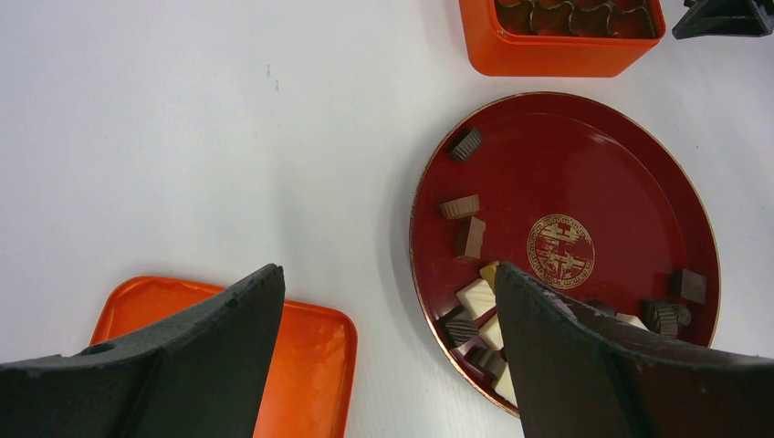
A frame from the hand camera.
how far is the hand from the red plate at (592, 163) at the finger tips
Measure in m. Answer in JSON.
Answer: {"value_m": 0.328}
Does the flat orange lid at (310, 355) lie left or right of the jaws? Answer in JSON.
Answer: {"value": "left"}
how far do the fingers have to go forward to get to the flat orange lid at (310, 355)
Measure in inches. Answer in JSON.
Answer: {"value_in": 1.3}
